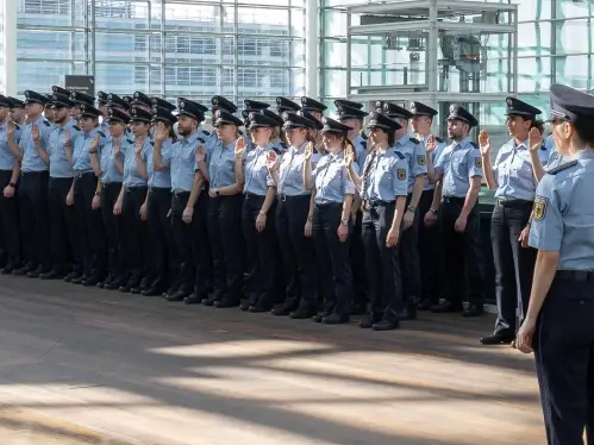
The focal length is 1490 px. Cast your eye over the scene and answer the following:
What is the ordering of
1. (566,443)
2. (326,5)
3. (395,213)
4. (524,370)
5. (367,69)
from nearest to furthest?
(566,443) → (524,370) → (395,213) → (367,69) → (326,5)

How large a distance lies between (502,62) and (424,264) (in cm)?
1398

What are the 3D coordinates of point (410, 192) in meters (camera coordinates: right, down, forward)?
(0.79, -0.21, 10.34)

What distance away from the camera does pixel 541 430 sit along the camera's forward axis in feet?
22.3

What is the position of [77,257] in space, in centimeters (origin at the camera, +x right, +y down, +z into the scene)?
(-198, 32, 1356)

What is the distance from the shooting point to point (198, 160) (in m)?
11.7

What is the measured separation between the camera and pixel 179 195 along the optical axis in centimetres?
1189

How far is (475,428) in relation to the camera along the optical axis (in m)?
6.87

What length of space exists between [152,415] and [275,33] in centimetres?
2155

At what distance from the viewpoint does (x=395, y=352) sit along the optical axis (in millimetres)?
9246

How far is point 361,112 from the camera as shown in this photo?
11.5 m

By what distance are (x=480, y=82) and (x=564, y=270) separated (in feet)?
47.0

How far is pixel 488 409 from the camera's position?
289 inches

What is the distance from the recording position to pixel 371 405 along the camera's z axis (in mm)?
7506

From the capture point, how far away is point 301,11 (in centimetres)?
2860

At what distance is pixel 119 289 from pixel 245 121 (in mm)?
1880

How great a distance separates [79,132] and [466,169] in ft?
13.1

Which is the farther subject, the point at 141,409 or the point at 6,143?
the point at 6,143

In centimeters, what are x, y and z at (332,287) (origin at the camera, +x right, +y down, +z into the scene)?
(27, 48, 1107)

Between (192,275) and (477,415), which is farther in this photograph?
(192,275)

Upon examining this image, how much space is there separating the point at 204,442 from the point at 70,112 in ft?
24.2

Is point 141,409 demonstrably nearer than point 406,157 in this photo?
Yes

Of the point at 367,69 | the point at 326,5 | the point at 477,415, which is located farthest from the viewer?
the point at 326,5
